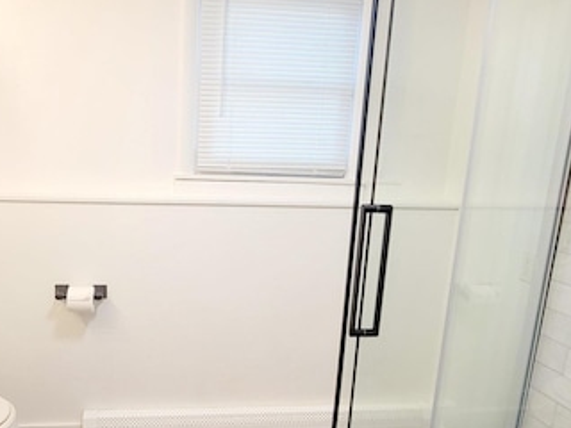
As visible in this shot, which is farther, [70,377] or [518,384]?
[70,377]

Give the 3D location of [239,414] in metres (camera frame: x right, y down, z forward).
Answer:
(-0.24, 1.00, 2.34)

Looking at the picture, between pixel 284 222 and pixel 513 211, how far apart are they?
3.99ft

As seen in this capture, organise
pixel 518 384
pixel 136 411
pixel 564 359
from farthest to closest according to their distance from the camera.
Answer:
pixel 136 411
pixel 564 359
pixel 518 384

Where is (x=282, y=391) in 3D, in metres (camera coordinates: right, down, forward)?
(-0.03, 0.91, 2.43)

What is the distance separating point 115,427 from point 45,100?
5.04 feet

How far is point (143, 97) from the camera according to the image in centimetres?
206

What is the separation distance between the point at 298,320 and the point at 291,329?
57 millimetres

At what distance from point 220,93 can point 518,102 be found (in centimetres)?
130

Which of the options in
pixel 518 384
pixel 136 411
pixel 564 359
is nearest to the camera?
pixel 518 384

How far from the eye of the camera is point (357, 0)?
7.56 ft

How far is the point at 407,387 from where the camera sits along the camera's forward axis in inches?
77.2

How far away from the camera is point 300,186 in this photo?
92.1 inches

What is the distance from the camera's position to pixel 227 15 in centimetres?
216

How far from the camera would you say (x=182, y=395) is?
7.46ft

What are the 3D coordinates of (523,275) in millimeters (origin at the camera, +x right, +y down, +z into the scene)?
(516, 143, 1183)

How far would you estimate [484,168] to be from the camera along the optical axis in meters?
1.27

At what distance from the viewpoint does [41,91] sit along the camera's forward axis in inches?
75.8

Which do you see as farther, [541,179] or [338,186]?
[338,186]

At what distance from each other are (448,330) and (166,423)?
150cm

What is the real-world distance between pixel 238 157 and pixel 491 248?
4.16 feet

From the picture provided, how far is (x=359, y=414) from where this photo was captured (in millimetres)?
1944

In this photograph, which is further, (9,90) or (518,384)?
(9,90)
